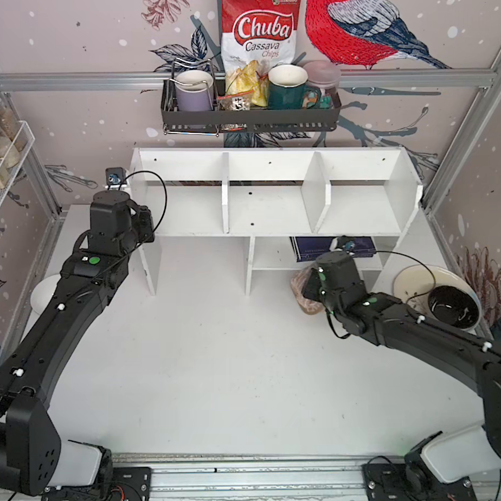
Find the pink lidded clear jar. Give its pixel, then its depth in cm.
(325, 75), 86.3 cm
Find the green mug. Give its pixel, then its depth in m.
(287, 85), 0.809 m
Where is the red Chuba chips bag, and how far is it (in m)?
(259, 26), 0.796 m
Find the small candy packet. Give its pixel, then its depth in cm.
(241, 101), 85.9 cm
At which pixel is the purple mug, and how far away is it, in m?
(193, 92), 0.819 m
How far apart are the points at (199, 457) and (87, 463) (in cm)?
26.8
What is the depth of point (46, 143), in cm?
109.5
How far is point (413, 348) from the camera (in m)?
0.571
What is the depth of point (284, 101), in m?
0.846
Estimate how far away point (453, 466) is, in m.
0.592
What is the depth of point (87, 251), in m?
0.626
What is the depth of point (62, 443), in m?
0.476
